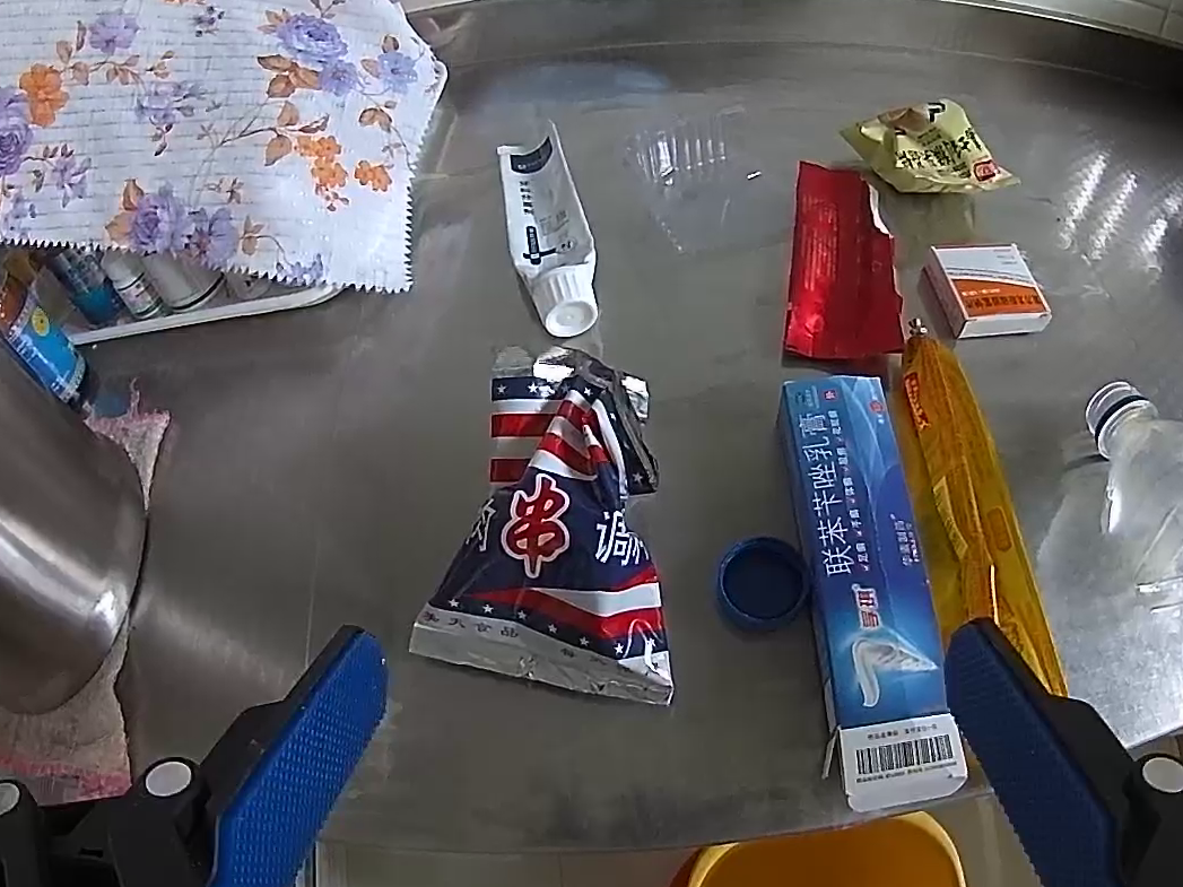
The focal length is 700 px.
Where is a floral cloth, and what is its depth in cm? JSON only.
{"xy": [158, 60], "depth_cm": 25.4}
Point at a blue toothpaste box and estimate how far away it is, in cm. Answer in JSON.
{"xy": [873, 606], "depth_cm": 21.0}
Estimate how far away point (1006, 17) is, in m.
0.454
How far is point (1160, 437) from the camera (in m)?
0.245
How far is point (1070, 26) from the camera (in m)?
0.454
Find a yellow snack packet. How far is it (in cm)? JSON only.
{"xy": [924, 146], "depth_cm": 35.6}
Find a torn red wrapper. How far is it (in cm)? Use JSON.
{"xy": [842, 259], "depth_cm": 32.4}
